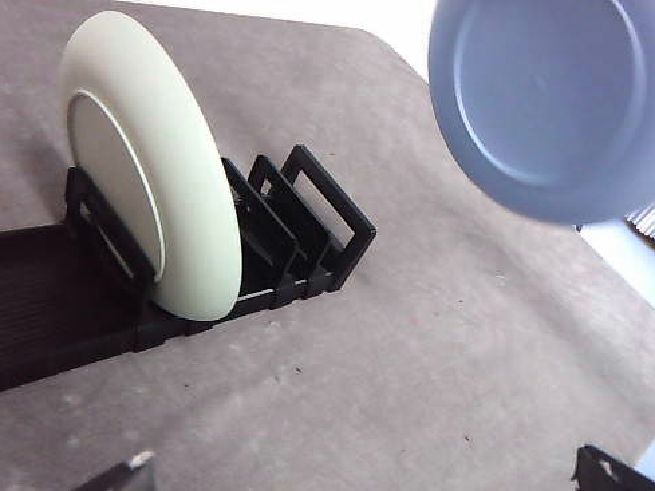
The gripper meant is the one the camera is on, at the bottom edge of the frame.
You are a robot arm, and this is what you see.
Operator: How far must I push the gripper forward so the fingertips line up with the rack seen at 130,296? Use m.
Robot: approx. 0.297 m
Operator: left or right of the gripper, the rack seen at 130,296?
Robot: left
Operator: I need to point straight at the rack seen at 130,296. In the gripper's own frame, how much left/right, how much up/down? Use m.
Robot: 0.165 m to the left, 0.061 m down
